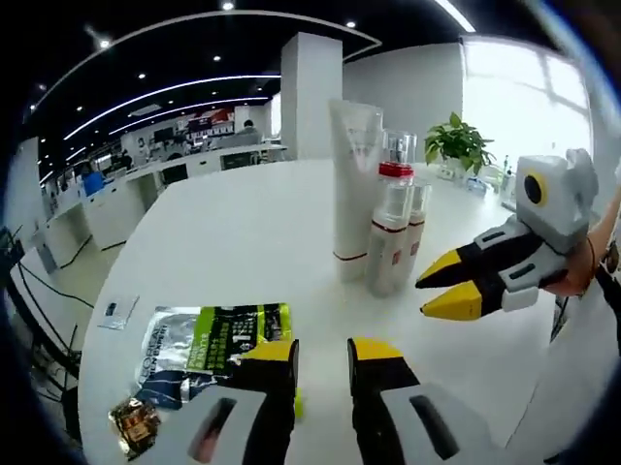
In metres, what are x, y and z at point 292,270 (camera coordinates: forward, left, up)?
(0.246, 0.033, -0.031)

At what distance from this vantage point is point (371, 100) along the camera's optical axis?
2.518 m

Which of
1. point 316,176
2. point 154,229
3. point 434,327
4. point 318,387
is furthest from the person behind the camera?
point 316,176

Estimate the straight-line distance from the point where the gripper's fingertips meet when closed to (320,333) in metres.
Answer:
0.055

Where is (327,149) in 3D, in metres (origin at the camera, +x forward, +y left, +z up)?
(2.625, -0.109, 1.320)

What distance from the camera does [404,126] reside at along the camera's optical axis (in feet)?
7.385

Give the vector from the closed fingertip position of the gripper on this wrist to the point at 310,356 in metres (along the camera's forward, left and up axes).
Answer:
(0.026, 0.004, -0.042)

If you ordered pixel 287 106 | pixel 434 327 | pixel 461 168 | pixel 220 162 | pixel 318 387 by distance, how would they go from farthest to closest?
1. pixel 287 106
2. pixel 220 162
3. pixel 461 168
4. pixel 434 327
5. pixel 318 387

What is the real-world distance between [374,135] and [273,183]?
19.26 inches

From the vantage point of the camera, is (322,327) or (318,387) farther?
(322,327)

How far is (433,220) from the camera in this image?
0.394 m

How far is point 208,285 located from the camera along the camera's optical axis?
0.217 meters

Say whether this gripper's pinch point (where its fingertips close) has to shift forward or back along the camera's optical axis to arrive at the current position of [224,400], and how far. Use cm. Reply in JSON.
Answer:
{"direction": "back", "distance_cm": 7.8}

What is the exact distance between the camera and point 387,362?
0.246 ft

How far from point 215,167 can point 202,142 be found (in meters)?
2.438

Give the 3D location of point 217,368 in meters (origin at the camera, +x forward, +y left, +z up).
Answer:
(0.128, 0.082, -0.099)

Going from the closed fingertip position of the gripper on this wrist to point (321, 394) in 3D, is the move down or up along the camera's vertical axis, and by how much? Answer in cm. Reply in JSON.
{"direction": "down", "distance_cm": 5.9}

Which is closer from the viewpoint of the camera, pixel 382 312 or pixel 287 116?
pixel 382 312

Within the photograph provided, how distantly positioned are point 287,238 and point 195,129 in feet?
17.298

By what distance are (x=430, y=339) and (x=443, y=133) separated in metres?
1.088

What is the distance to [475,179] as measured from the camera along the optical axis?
0.713 metres

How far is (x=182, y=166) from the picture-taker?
6.202ft

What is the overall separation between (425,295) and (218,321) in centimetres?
22.2

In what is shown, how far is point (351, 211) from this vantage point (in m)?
0.186

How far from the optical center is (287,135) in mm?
2563

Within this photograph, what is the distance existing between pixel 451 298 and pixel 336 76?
305.3cm

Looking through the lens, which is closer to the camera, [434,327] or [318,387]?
[318,387]
